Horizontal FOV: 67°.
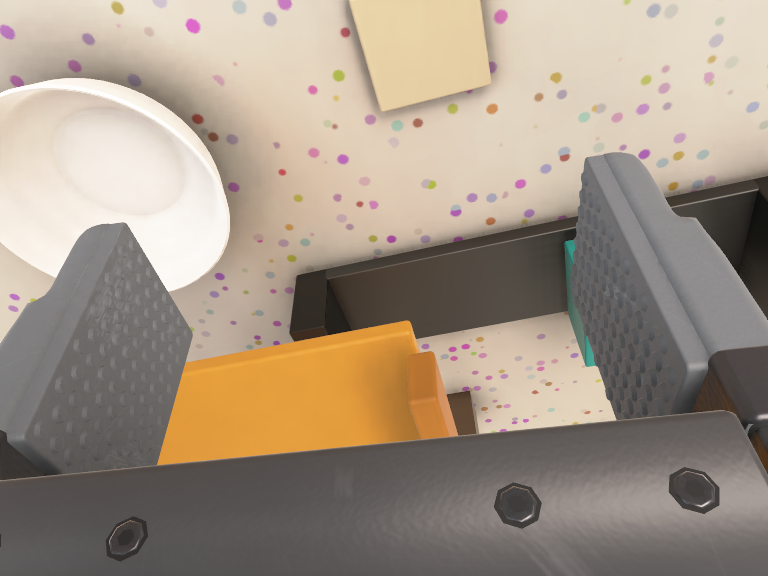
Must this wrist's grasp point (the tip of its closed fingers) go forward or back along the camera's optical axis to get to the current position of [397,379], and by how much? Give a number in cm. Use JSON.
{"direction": "forward", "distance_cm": 15.2}

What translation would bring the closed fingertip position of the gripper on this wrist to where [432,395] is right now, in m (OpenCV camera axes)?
(0.024, 0.049, 0.091)

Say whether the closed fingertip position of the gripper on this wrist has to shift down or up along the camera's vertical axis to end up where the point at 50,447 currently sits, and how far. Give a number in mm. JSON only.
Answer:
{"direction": "down", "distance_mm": 32}

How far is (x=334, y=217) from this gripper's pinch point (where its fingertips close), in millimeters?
337

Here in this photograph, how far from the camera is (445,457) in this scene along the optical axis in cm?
6.5

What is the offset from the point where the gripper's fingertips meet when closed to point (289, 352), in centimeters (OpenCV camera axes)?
(-4.0, 3.8, 14.4)

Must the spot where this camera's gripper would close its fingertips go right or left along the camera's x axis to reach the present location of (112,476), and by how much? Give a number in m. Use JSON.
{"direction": "left", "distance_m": 0.028}

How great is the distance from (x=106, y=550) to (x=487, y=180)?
0.408 meters

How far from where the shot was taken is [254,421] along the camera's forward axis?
0.303 m

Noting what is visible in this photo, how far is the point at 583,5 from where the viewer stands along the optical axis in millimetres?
352

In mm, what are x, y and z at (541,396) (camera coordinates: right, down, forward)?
(177, 122, 647)

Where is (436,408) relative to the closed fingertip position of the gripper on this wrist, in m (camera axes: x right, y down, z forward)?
(0.025, 0.054, 0.093)

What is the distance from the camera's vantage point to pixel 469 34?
351mm

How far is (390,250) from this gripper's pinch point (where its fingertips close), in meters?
0.359

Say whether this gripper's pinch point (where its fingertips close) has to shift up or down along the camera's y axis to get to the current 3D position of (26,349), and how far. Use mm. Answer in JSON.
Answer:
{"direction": "down", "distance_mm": 18}

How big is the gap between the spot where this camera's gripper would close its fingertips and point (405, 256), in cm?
35.3

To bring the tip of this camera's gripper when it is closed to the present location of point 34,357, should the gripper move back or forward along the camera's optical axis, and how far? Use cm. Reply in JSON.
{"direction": "back", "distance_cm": 3.5}

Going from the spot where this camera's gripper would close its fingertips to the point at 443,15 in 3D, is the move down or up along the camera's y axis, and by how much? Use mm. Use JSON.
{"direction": "up", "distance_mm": 155}

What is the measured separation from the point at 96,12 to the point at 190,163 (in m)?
0.107

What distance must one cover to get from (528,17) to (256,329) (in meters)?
0.359
